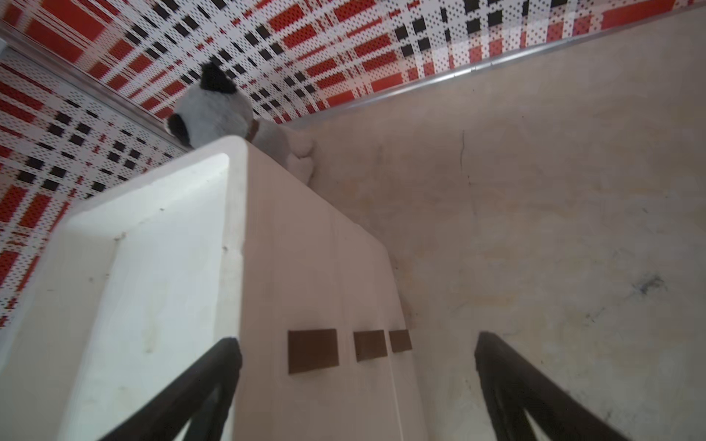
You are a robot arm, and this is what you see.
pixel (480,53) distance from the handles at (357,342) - 47.8 cm
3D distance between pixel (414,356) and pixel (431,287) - 8.1 cm
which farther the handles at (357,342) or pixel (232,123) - pixel (232,123)
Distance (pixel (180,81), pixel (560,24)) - 74.7 cm
